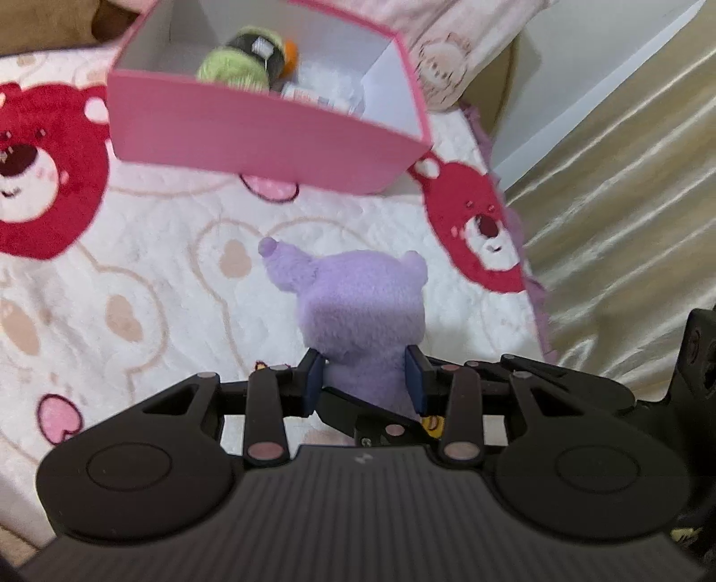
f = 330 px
The estimated distance from the bed near [148, 278] to the spot at [221, 394] is eighteen centimetres.
The distance from the camera to the bed near [148, 278] is twenty-two centimetres.
The distance from the camera to the pink box near [251, 130] is twenty-four centimetres.
